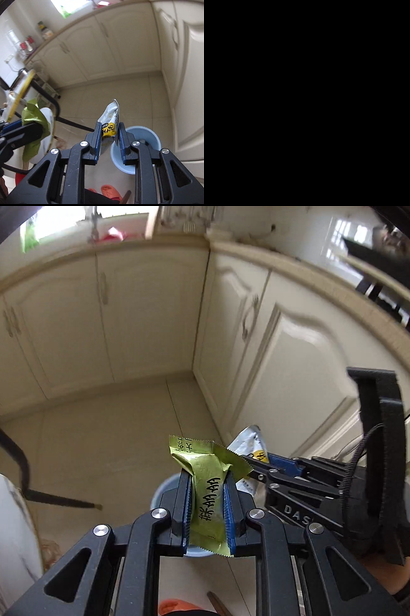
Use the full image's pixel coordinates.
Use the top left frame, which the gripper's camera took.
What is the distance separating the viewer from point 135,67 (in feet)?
2.80

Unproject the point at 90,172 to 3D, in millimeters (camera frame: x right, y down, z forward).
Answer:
(-104, 566, 625)

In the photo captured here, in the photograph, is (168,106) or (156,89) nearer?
(168,106)

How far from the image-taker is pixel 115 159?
1.370 feet

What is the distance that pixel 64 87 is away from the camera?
4.540 ft

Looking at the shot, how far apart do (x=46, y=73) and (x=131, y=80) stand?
3.640 feet

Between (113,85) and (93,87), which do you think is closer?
(113,85)

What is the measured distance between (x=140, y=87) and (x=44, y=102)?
1.20 metres

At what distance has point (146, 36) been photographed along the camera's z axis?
559 mm

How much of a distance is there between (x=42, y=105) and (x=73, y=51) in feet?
2.69

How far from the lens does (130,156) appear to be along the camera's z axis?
67 mm

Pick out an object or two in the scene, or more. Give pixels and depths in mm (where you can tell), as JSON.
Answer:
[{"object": "round light-blue plastic bin", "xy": [147, 138]}, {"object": "pale tiled floor", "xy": [113, 94], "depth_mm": 980}]

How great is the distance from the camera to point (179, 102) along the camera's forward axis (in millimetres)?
386

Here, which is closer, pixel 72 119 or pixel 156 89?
pixel 156 89

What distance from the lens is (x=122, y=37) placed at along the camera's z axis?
0.62 m

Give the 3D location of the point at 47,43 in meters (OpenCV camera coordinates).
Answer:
(-0.594, -0.615, 0.768)

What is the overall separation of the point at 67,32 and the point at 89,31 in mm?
208

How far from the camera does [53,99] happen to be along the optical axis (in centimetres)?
44.3
